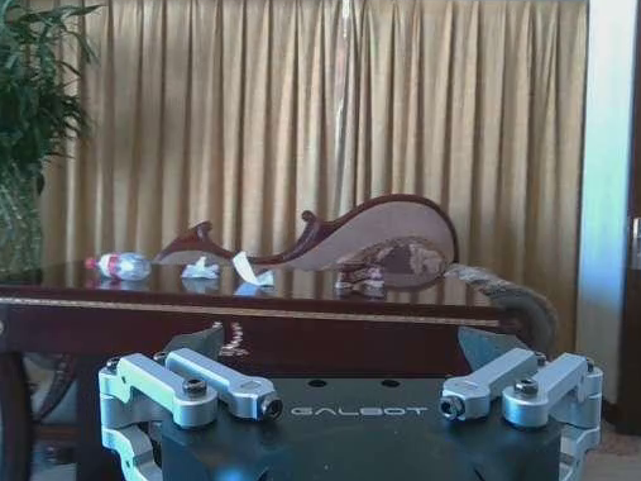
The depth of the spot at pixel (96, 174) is 325 cm.
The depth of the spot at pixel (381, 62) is 317 cm.
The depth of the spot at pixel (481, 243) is 323 cm.
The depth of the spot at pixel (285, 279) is 130 cm.
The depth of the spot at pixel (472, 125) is 317 cm.
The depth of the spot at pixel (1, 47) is 256 cm.
